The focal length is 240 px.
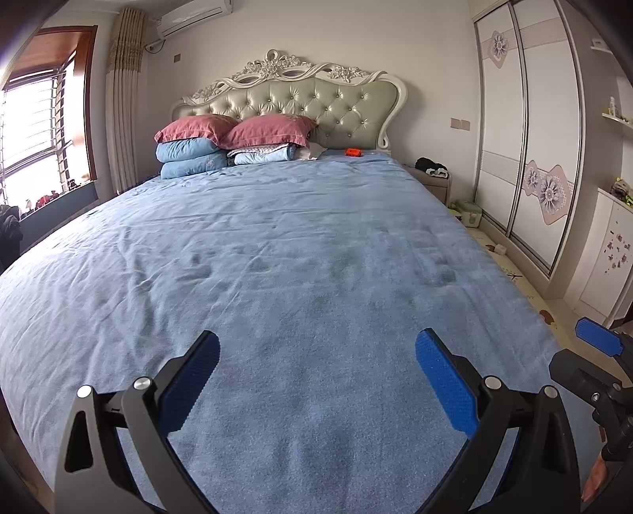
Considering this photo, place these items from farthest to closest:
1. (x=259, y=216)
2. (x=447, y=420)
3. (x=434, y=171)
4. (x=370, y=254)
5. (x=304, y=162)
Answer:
(x=434, y=171) → (x=304, y=162) → (x=259, y=216) → (x=370, y=254) → (x=447, y=420)

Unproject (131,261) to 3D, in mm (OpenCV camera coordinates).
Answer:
(-386, -5, 397)

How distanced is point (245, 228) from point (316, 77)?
174.0 centimetres

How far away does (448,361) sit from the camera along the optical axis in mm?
80

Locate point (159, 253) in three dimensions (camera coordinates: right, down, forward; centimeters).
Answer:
(-32.5, -2.3, 42.5)

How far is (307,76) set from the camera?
1.516 meters

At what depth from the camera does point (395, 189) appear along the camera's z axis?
0.754 meters

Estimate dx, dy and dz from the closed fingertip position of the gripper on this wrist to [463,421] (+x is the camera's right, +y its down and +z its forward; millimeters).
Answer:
(50, 19, -72)

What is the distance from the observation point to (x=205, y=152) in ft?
4.663

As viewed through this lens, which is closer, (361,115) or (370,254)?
(370,254)

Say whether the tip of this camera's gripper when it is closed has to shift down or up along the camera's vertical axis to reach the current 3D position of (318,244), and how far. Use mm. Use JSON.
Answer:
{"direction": "up", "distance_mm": 68}

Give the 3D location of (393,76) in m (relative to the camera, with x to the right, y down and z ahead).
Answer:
(0.600, -1.488, 1.430)

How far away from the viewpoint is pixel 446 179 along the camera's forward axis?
153.1 cm

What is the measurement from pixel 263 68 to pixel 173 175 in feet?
3.768

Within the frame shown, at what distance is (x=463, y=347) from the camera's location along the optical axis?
0.208 m

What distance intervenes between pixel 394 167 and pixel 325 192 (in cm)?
65.5

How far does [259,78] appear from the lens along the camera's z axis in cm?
154.5

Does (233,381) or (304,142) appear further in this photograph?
(304,142)

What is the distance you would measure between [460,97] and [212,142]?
203.7cm

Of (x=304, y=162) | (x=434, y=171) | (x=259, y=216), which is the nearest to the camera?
(x=259, y=216)

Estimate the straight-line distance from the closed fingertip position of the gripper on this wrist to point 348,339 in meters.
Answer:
0.111

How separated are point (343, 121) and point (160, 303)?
184.7 cm

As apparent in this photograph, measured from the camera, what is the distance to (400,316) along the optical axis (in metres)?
0.255

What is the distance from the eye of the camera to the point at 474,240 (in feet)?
1.450

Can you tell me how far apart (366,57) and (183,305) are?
7.059ft

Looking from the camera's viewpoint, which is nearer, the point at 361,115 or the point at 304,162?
the point at 304,162

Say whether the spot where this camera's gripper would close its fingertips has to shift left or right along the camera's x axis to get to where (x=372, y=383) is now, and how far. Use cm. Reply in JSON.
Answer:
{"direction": "right", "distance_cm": 4.6}
